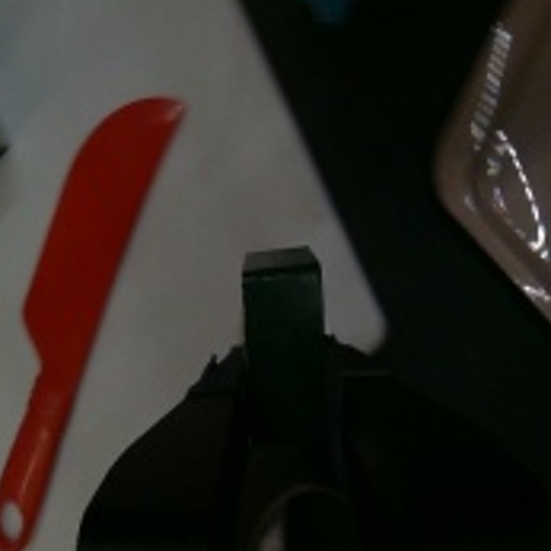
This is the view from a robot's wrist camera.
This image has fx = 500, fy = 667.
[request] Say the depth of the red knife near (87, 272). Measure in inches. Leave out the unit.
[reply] 9.3
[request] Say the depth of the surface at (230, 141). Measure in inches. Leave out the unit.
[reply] 8.8
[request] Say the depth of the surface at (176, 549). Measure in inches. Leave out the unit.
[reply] 2.7
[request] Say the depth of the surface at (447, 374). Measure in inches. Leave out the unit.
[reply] 8.5
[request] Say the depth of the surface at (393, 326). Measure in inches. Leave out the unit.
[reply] 8.6
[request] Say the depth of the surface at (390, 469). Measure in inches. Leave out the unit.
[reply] 3.5
